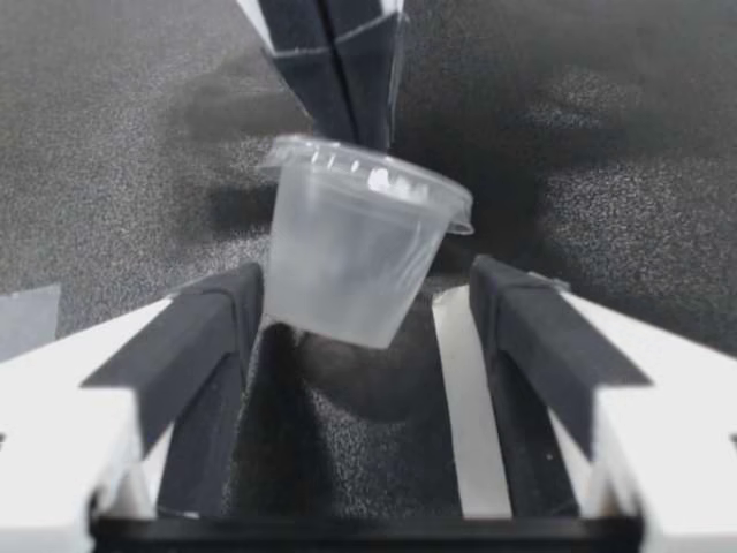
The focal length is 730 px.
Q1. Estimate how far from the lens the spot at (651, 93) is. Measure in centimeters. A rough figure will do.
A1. 18

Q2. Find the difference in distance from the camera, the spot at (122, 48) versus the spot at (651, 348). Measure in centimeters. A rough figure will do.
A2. 14

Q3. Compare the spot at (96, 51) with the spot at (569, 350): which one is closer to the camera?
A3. spot at (569, 350)

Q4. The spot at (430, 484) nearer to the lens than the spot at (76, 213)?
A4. yes

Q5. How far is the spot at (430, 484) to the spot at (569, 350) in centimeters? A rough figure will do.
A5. 8

